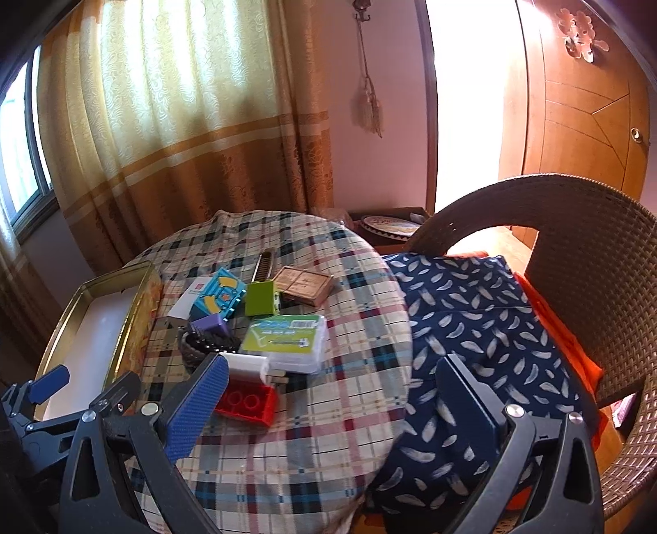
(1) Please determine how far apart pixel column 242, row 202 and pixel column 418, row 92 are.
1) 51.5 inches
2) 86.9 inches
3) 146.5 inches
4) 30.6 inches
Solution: 4) 30.6 inches
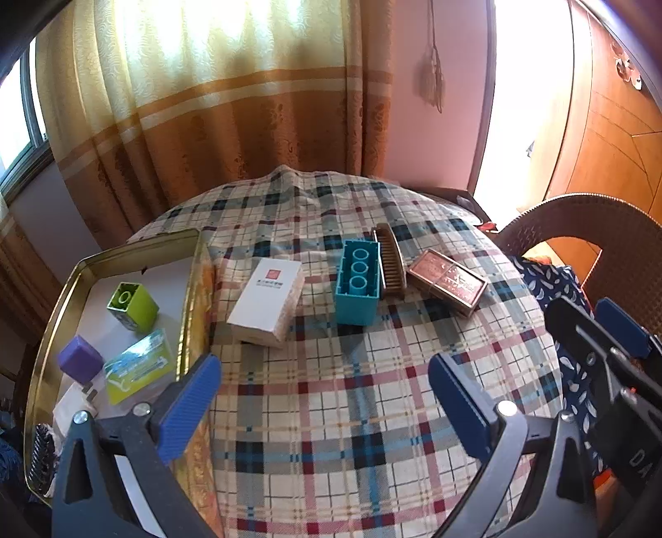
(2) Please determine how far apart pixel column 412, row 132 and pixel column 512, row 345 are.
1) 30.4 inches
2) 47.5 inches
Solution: 1) 30.4 inches
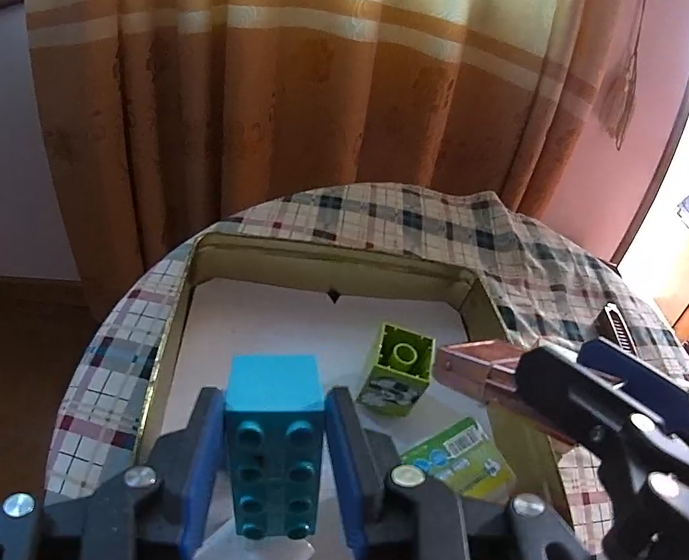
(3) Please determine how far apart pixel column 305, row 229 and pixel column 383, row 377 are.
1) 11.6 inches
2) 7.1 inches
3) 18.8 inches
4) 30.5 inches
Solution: 2) 7.1 inches
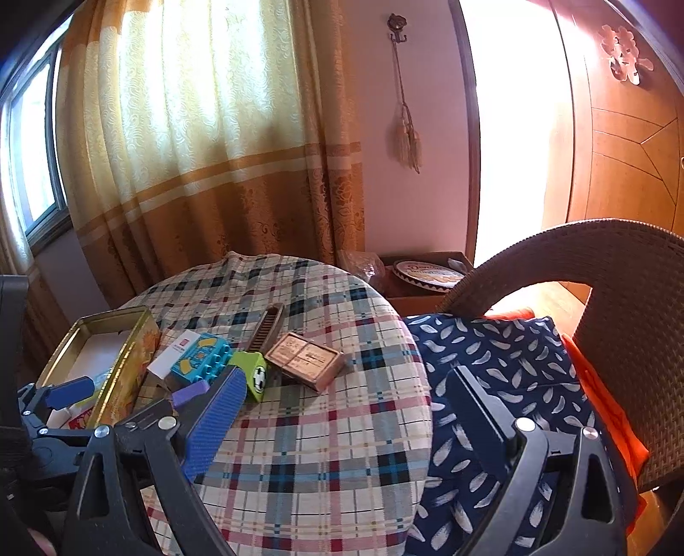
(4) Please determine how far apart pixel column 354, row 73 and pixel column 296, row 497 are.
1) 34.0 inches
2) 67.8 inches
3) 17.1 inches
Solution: 1) 34.0 inches
